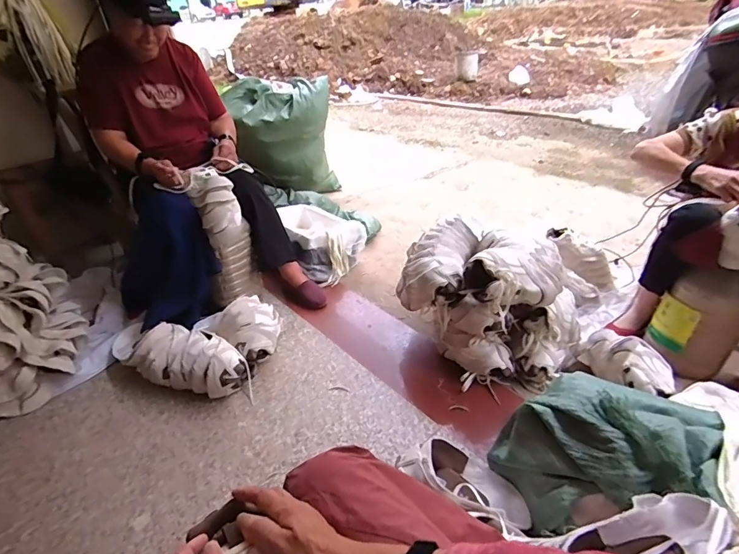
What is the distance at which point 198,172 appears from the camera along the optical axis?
4.256 feet

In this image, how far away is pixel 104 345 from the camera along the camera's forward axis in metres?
1.285

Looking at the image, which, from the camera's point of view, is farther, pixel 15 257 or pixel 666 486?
pixel 15 257

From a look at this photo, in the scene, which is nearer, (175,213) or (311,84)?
(175,213)

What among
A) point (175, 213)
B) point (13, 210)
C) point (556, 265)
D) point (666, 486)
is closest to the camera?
point (666, 486)

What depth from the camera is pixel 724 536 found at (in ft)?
1.932

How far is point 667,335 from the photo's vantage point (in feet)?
4.169

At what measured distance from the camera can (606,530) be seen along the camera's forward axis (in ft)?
2.059

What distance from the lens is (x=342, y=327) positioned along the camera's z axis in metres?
1.371

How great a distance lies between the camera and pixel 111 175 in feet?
4.762

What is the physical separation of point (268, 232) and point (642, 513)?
1.189 meters

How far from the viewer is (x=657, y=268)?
1.241 metres

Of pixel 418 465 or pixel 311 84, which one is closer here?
pixel 418 465

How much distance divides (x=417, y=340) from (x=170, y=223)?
793 mm

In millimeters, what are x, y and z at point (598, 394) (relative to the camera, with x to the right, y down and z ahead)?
(407, 208, 766)

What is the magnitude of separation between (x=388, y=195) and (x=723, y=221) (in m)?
1.636

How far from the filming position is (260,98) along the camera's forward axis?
7.045ft

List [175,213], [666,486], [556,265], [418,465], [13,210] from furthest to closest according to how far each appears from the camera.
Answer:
[13,210]
[175,213]
[556,265]
[418,465]
[666,486]

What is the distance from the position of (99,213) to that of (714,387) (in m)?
2.067

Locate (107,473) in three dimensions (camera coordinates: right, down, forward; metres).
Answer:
(-0.597, 0.447, 0.962)

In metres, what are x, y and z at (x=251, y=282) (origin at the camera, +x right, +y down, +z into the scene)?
(-0.402, 0.017, 1.441)

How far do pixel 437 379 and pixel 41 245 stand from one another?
1584 mm

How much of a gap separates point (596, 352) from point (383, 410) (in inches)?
23.19
